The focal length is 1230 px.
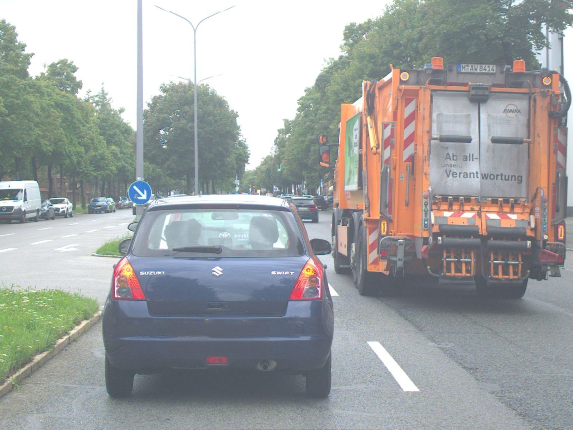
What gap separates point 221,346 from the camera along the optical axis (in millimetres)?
8562

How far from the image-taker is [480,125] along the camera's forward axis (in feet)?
51.2

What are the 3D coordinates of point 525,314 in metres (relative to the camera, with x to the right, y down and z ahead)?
(3.10, 1.28, 15.91)

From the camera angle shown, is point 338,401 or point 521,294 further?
point 521,294

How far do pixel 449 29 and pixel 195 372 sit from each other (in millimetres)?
29263

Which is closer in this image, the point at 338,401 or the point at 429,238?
the point at 338,401

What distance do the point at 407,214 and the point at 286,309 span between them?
7364mm

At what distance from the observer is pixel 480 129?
15574 mm

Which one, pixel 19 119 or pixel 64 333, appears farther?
pixel 19 119

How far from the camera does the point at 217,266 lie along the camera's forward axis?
28.4 feet

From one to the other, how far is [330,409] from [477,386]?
161cm

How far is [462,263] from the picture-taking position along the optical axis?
15.0 metres

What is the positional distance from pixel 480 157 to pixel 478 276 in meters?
1.52

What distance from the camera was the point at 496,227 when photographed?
15221 millimetres

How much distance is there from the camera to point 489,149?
1553cm

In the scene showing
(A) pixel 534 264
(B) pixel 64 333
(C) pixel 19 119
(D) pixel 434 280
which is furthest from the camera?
(C) pixel 19 119

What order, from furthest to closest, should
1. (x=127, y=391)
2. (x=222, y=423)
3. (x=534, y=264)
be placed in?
(x=534, y=264) → (x=127, y=391) → (x=222, y=423)

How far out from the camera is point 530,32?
3639cm

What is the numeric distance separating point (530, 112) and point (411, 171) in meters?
1.68

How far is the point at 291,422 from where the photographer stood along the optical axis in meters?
8.18

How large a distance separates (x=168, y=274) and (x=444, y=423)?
218 centimetres

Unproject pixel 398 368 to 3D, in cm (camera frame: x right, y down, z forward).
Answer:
(99, 134, 1083)

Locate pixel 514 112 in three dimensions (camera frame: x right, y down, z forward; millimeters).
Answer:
(2897, -1294, 15616)
